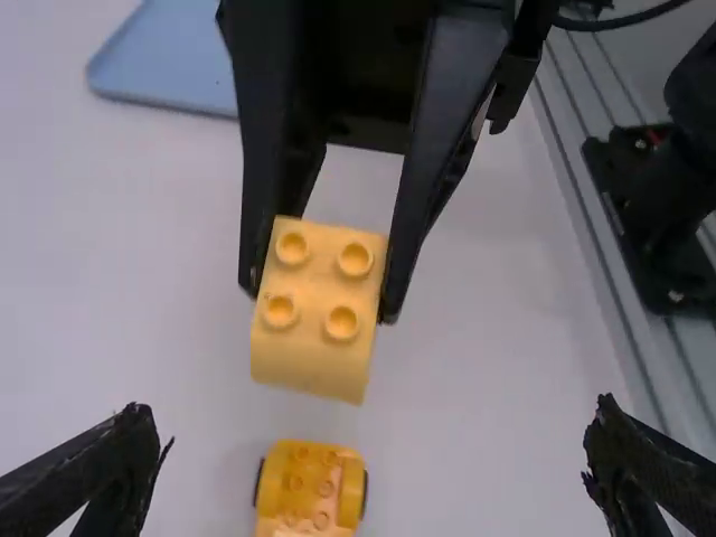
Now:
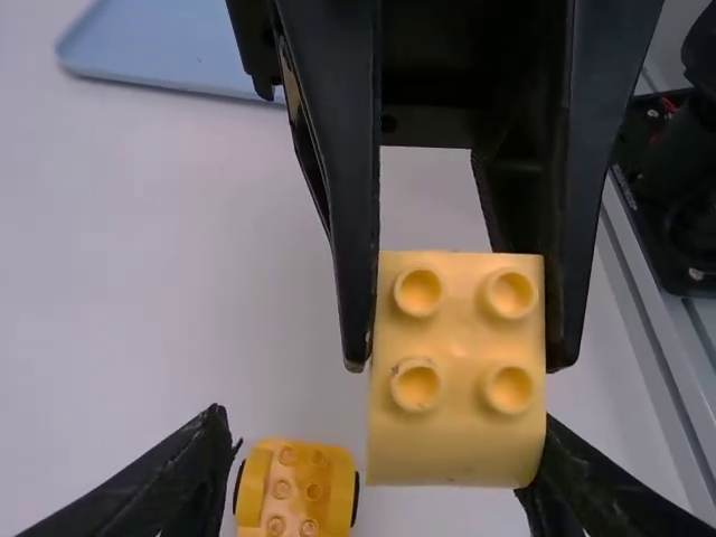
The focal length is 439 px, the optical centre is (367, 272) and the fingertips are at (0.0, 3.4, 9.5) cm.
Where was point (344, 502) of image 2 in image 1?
[354, 497]
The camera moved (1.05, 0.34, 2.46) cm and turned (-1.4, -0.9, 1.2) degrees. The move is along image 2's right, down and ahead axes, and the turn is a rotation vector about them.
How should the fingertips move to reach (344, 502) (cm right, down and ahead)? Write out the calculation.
In image 1: (354, 497)
Lens distortion: small
With the camera's turn undone = (354, 497) rotated by (1.4, 0.9, -1.2) degrees = (366, 484)
Parallax in x = 366 - 344 = 22 px
Pixels from centre = 366 - 367 = -1 px
Depth = (focal length * move right - pixels from centre * move ahead) / parallax = (439 * 1.05 - (-1) * 2.46) / 22 = (460.95 - (-2.46)) / 22 = 463.41 / 22 = 21.1 cm
Right of the camera = (x - centre x) * depth / focal length = (344 - 367) * 21.1 / 439 = -1.1 cm
Down from the camera = (y - centre y) * depth / focal length = (502 - 272) * 21.1 / 439 = 11.1 cm
From the fingertips = (right, down, depth) - fingertips = (-1.1, 11.1, 21.1) - (0.0, 3.4, 9.5) = (-1.1, 7.7, 11.6) cm
Between the fingers? no
